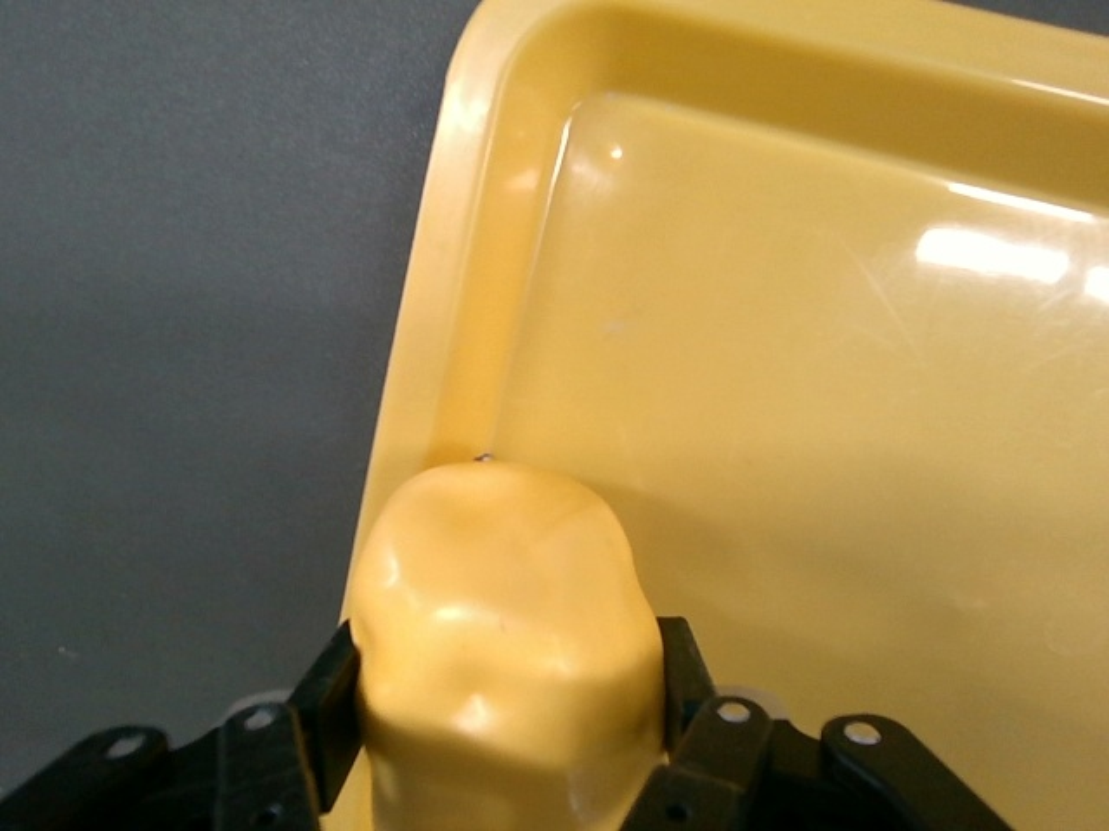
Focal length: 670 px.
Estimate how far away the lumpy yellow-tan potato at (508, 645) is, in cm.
13.3
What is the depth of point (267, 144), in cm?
18.6
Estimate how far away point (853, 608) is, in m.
0.190
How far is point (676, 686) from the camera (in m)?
0.127
